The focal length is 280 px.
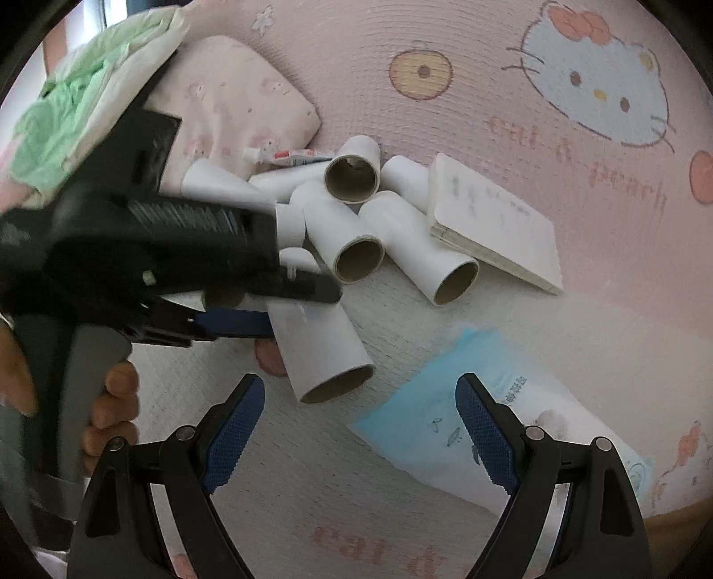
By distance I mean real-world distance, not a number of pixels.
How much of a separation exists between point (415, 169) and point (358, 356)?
0.179 m

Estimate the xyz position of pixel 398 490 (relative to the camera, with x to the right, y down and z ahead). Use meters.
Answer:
(0.023, 0.102, 0.119)

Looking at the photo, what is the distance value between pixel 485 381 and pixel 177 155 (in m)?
0.360

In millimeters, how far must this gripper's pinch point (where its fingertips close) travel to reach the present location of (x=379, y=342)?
52

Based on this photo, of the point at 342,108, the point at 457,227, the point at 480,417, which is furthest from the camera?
the point at 342,108

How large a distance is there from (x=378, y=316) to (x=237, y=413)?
12.6cm

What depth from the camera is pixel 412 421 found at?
12.2cm

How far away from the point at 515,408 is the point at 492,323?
0.082 metres

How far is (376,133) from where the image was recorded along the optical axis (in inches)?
11.61

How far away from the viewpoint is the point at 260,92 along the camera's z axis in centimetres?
27.2

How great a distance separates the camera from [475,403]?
89mm

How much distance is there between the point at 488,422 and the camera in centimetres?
7.7

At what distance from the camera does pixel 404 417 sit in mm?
125

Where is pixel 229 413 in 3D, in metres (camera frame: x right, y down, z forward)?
(-0.042, 0.038, 0.078)

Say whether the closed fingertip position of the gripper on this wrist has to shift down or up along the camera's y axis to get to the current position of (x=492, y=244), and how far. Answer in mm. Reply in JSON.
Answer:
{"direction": "up", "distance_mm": 73}

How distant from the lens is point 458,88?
21.5 cm

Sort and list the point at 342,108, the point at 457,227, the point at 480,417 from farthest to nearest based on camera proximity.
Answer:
the point at 342,108, the point at 457,227, the point at 480,417

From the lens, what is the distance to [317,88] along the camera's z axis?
293mm

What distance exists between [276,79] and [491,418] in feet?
1.389

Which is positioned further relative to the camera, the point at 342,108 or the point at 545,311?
the point at 342,108

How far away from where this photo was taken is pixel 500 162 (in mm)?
247

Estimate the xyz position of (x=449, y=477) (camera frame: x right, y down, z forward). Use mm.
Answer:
(44, 84, 103)

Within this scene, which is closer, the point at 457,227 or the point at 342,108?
the point at 457,227

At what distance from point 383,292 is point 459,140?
201mm

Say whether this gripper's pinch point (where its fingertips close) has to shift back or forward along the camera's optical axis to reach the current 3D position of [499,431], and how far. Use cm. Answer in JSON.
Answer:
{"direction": "back", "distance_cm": 6.0}

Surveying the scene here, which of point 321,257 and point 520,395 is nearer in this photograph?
point 520,395

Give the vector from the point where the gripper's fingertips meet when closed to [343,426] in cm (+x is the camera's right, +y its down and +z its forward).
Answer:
(-0.8, 3.8, 1.9)
